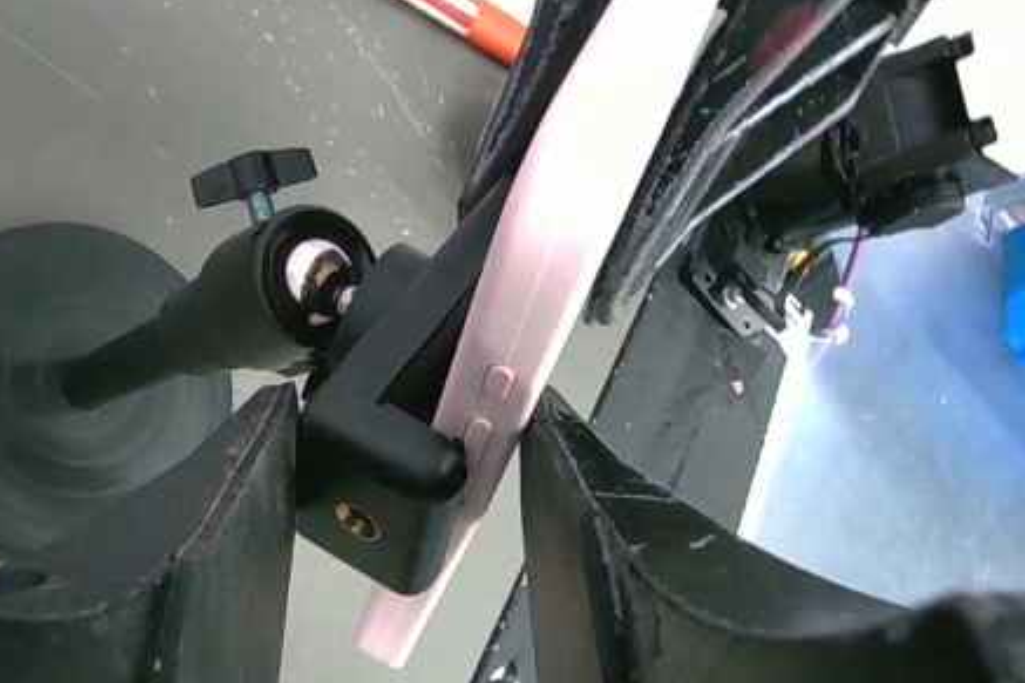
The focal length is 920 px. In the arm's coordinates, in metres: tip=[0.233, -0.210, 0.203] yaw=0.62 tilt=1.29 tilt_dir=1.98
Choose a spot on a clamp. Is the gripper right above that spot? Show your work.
Clamp: pixel (378, 444)
Where the gripper would land: (407, 410)
Offset right in the image: about -0.016 m
Offset up in the image: about -0.010 m
Image right, in the arm's axes = (cos(yaw), sin(yaw)) = (cos(0.62), sin(0.62)) = (0.814, 0.581)
Image up, in the arm's axes = (-sin(yaw), cos(yaw)) = (-0.581, 0.814)
Move = offset right * image right + offset up * image up = -0.016 * (0.814, 0.581) + (-0.010) * (-0.581, 0.814) = (-0.007, -0.017) m
New position = tip + move = (0.233, -0.210) + (-0.007, -0.017) = (0.226, -0.227) m
Distance to move = sqrt((-0.007)^2 + (-0.017)^2) = 0.018 m
Lined up (within 0.02 m)? 0.018 < 0.02, so yes
